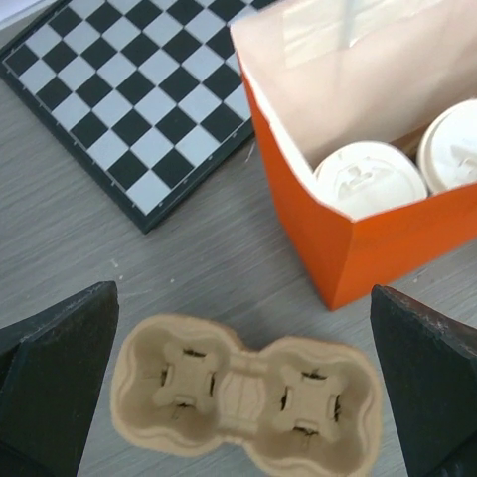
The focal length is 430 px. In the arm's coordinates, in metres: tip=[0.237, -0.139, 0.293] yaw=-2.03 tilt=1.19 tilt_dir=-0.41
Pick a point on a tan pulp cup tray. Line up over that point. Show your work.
Tan pulp cup tray: pixel (286, 399)
Spot straight below the gripper: (277, 341)
Gap right in the image ≈ 0.004 m
Gap up in the image ≈ -0.046 m
Image right, in the arm's axes = (cos(yaw), sin(yaw)) = (cos(-2.03), sin(-2.03)) = (-0.443, -0.896)
Image up, in the arm's axes = (-sin(yaw), cos(yaw)) = (0.896, -0.443)
Move = gap right × image right + gap up × image up = 0.004 × (-0.443, -0.896) + (-0.046) × (0.896, -0.443) = (-0.043, 0.017) m
Target = tip + move = (0.237, -0.139) + (-0.043, 0.017) = (0.194, -0.122) m
Distance to move = √((-0.043)² + 0.017²) = 0.046 m
Lined up to begin with (within 0.02 m)? 0.046 ≥ 0.02, so no
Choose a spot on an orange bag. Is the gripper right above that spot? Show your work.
Orange bag: pixel (357, 69)
Spot straight below the gripper: (277, 341)
Gap right in the image ≈ 0.060 m
Gap up in the image ≈ 0.154 m
Image right, in the arm's axes = (cos(yaw), sin(yaw)) = (cos(-2.03), sin(-2.03)) = (-0.443, -0.896)
Image up, in the arm's axes = (-sin(yaw), cos(yaw)) = (0.896, -0.443)
Move = gap right × image right + gap up × image up = 0.060 × (-0.443, -0.896) + 0.154 × (0.896, -0.443) = (0.111, -0.122) m
Target = tip + move = (0.237, -0.139) + (0.111, -0.122) = (0.348, -0.261) m
Distance to move = √(0.111² + (-0.122)²) = 0.165 m
Lined up (within 0.02 m)? 0.165 ≥ 0.02, so no
